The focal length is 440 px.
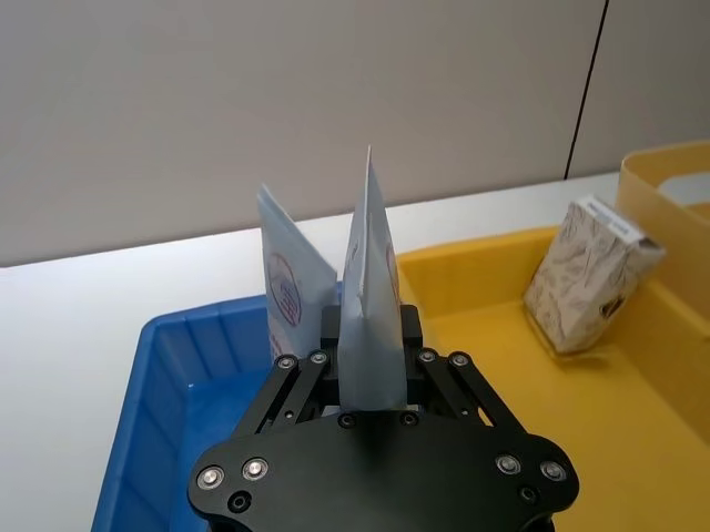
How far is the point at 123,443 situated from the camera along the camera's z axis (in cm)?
23.3

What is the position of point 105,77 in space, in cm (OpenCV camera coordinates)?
(-21.6, -16.6, 37.7)

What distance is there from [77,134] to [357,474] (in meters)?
0.427

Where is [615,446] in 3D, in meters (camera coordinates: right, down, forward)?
(0.176, 0.121, 0.291)

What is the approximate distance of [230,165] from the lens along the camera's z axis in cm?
46.0

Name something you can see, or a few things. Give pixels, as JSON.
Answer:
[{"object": "pale squeeze tube", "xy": [373, 261]}]

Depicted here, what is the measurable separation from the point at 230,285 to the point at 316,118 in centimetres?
19.4

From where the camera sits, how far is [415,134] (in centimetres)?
50.1

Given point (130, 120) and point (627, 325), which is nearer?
point (627, 325)

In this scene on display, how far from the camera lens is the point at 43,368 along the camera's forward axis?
1.142ft

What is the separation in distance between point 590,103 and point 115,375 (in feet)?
1.963

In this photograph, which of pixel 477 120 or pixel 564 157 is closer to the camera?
pixel 477 120

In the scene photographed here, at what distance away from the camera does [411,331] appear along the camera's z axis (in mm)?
161

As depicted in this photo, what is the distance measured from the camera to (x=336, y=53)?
42.1 centimetres

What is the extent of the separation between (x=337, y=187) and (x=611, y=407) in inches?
13.77

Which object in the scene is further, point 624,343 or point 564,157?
point 564,157

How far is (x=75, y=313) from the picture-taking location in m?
0.396

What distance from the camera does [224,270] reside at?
0.444 metres
